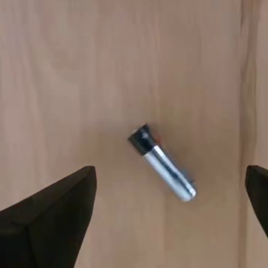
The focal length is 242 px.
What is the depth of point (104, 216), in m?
0.15
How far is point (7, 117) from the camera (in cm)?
14.2
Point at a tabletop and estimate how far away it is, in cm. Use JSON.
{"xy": [24, 89], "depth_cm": 14.0}
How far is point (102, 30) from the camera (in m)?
0.14
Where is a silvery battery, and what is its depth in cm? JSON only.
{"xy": [162, 163], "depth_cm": 13.4}
